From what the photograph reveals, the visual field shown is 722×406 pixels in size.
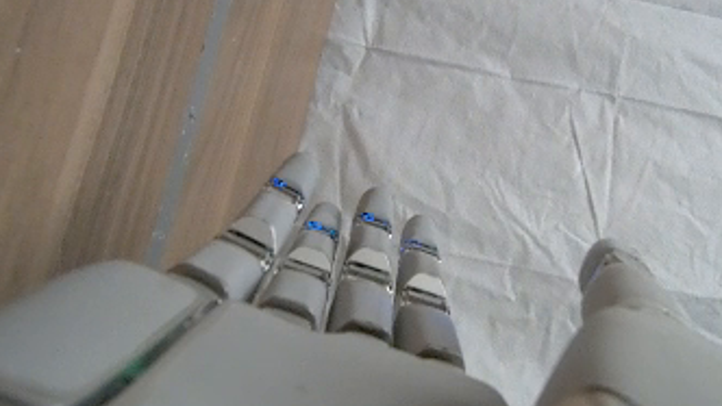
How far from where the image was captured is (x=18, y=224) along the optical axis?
17.9 cm

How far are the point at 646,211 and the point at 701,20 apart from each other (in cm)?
22.7

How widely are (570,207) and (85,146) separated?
18.02 inches

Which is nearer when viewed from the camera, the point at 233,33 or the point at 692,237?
the point at 233,33

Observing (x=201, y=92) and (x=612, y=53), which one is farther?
(x=612, y=53)

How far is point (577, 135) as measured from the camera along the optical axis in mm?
522

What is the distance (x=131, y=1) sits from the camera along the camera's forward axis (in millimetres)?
209

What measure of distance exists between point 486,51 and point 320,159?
22.1cm

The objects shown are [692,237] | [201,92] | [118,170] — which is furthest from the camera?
[692,237]

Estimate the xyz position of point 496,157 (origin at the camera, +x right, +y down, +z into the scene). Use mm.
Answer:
(156, -48, 525)

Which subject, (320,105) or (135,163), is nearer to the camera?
(135,163)

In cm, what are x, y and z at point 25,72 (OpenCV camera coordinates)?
(-9.9, -3.6, 16.7)

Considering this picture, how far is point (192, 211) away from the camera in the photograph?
310 millimetres

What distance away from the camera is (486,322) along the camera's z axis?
49.8 cm

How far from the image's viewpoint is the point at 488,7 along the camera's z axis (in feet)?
1.792

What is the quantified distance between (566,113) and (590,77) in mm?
51

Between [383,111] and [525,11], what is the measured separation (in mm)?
199

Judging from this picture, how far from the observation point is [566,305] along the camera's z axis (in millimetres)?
497

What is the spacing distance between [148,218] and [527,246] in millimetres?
378

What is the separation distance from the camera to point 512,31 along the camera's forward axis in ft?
1.778

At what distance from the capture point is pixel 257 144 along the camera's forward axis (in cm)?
40.1

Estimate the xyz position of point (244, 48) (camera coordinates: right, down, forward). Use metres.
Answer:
(-0.072, -0.092, 0.332)

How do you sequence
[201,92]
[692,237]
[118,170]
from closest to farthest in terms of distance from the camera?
[118,170] → [201,92] → [692,237]
